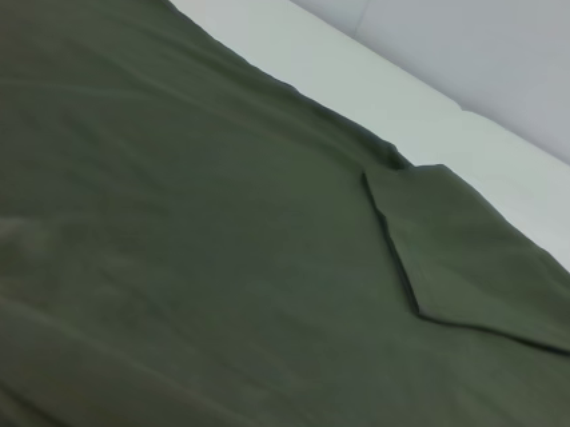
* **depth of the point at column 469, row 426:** 37 centimetres
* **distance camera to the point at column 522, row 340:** 47 centimetres
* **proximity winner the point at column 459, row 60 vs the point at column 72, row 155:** the point at column 72, row 155
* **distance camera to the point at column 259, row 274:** 42 centimetres
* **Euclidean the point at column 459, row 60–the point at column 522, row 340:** 60 centimetres
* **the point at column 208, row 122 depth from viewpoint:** 58 centimetres
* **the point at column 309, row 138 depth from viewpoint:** 62 centimetres
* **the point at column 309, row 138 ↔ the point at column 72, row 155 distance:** 22 centimetres
